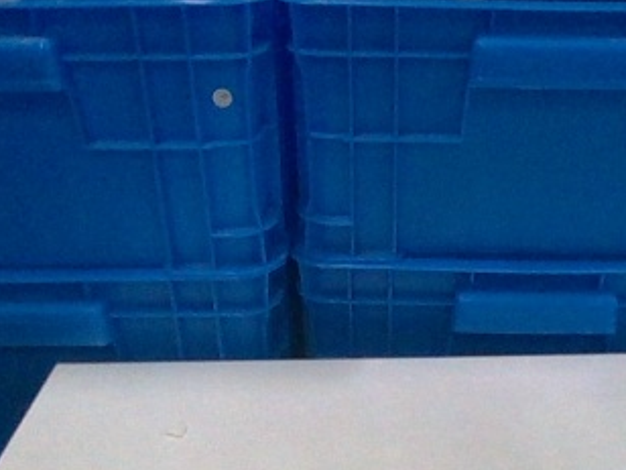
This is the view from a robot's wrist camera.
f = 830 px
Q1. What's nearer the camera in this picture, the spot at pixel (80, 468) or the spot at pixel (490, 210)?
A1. The spot at pixel (80, 468).

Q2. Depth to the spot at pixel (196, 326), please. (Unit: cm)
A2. 52.7 cm.

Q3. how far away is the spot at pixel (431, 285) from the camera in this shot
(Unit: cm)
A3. 52.6 cm.

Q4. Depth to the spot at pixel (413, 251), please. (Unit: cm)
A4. 52.2 cm.

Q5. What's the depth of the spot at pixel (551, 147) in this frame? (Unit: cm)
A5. 48.5 cm.

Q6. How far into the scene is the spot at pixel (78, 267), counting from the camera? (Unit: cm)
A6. 51.6 cm.

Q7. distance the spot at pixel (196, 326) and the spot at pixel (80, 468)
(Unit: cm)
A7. 12.3 cm.

